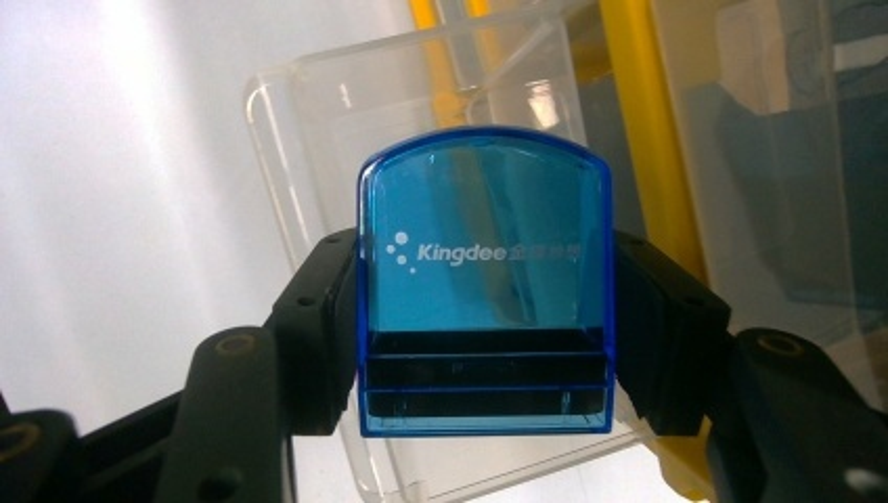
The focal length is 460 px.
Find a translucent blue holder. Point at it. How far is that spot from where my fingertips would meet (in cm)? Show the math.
Where the fingertips would meet: pixel (479, 277), depth ≈ 11.2 cm
Translucent blue holder: pixel (484, 258), depth ≈ 8.7 cm
Ahead = object depth - fingertip depth = 8.7 - 11.2 = -2.5 cm
Right of the fingertips ≈ -0.1 cm
Down from the fingertips ≈ -0.5 cm
Total distance = sqrt(ahead^2 + right^2 + down^2) = sqrt((-2.5)^2 + (-0.1)^2 + (-0.5)^2) = 2.6 cm
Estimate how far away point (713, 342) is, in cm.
7.2
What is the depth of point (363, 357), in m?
0.085
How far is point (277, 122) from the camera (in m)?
0.289
